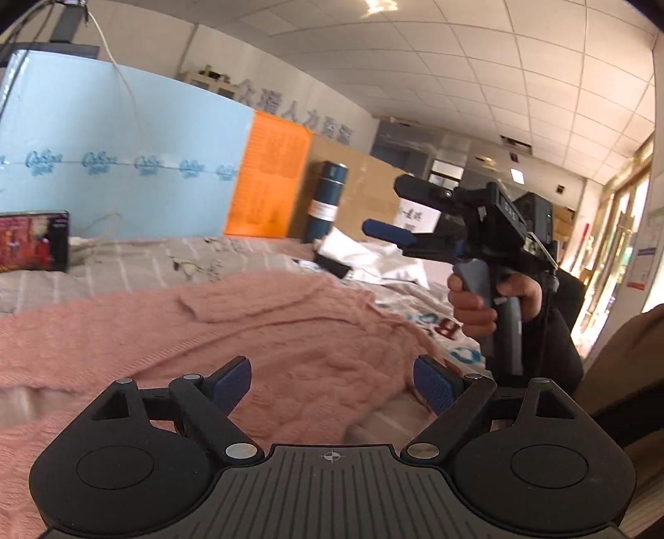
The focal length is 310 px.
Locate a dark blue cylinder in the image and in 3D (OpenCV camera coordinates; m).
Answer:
(327, 199), at (-0.015, -0.210, 0.734)

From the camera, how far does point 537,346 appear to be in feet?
0.92

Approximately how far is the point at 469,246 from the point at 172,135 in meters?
0.44

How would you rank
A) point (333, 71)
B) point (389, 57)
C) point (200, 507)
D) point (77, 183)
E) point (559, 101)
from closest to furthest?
1. point (200, 507)
2. point (77, 183)
3. point (559, 101)
4. point (389, 57)
5. point (333, 71)

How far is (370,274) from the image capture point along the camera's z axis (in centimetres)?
60.5

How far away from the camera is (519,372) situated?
9.70 inches

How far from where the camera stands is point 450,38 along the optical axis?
2.10 metres

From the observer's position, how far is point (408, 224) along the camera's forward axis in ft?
3.77

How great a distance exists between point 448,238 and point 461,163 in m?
6.42

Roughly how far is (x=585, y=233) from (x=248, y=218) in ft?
17.43

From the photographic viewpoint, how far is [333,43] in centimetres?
297.7

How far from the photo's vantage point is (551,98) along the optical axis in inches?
89.29

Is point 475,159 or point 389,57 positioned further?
point 475,159

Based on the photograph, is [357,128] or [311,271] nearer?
[311,271]

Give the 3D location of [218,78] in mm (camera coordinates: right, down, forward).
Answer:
(-1483, -2681, 3154)

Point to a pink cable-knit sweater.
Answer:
[257, 331]

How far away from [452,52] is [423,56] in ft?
1.44

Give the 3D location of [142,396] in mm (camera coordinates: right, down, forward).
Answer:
(-59, 35, 78)

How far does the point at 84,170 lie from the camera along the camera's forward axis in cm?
28.7
